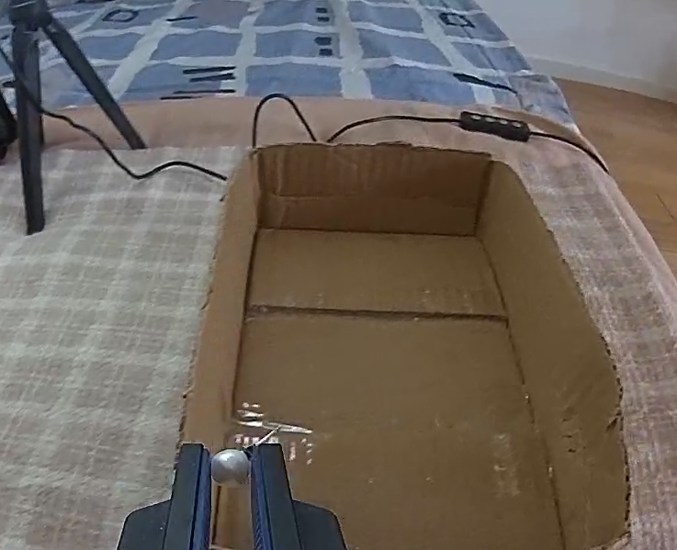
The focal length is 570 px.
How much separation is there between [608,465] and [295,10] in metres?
0.863

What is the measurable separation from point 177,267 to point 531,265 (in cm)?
21.6

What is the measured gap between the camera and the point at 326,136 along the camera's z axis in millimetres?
488

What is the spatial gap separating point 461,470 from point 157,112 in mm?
436

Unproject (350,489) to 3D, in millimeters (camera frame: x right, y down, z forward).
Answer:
(7, 93, 235)

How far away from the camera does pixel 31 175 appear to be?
376mm

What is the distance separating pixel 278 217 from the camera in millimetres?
372

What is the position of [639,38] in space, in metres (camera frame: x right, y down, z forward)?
(0.973, -0.737, 1.483)

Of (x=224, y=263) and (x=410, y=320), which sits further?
(x=410, y=320)

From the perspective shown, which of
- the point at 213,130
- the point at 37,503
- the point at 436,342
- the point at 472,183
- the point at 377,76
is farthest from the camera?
the point at 377,76

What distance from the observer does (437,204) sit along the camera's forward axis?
0.371 m

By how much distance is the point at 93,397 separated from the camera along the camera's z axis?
0.880ft

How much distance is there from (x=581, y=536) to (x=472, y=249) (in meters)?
0.207

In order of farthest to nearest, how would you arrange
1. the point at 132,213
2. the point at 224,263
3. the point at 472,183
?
the point at 132,213, the point at 472,183, the point at 224,263

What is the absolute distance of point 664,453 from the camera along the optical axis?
0.840 ft

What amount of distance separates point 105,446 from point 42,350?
0.271 ft

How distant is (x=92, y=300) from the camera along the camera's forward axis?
322 millimetres

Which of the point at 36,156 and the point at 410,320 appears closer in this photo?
the point at 410,320

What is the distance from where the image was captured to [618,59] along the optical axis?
1.542 m

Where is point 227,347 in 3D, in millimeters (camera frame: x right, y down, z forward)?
(-53, 35, 266)

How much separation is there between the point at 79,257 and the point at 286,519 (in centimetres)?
31.3

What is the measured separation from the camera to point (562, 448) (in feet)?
0.797
